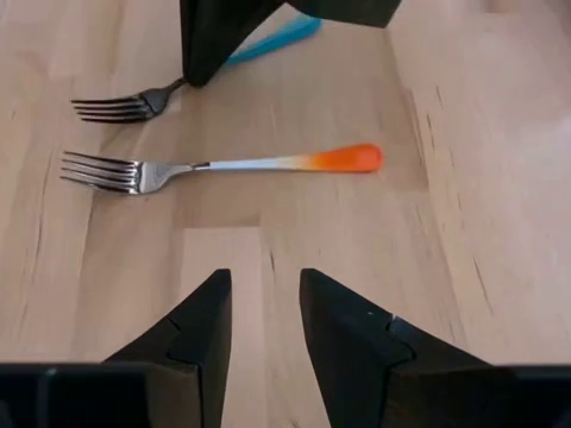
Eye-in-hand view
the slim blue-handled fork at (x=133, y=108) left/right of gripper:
Left.
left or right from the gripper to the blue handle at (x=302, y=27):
Right.
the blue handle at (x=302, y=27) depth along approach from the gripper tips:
8 inches.
